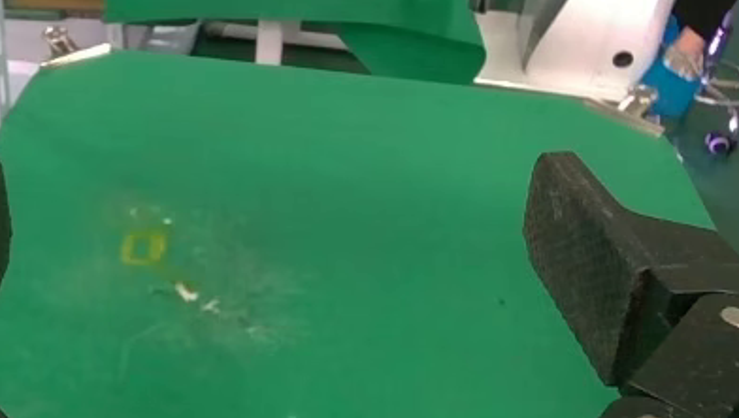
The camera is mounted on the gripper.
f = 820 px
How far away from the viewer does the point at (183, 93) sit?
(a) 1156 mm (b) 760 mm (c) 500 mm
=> b
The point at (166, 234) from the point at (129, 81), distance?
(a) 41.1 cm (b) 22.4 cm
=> b
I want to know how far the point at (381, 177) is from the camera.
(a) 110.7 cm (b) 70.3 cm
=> b
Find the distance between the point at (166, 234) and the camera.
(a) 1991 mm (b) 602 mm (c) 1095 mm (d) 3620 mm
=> b
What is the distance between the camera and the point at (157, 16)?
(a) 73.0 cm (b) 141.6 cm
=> b
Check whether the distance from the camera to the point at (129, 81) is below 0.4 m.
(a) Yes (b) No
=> b
